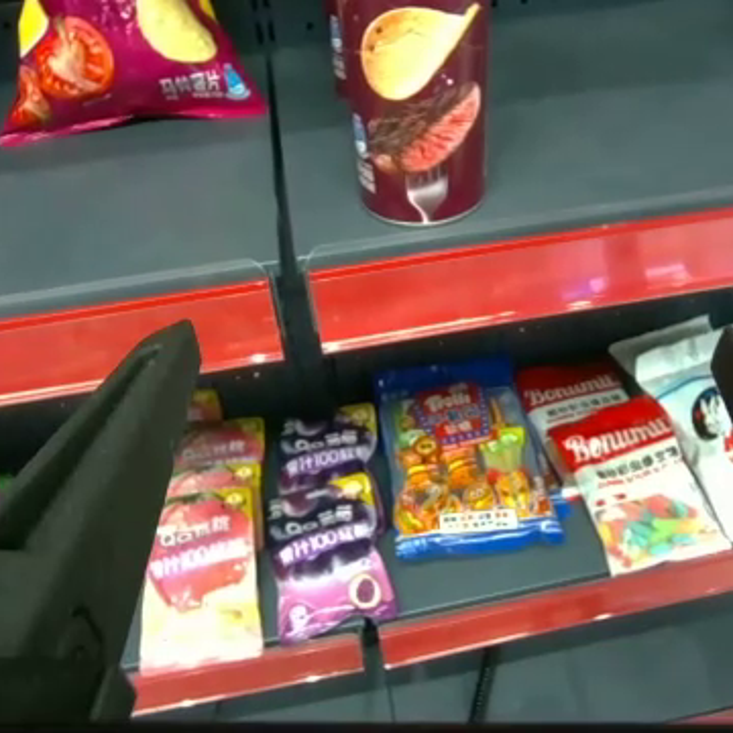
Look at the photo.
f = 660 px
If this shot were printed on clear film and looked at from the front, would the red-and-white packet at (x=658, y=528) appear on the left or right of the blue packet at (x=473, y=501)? Right.
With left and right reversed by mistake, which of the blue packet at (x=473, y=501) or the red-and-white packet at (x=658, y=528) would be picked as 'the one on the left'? The red-and-white packet.
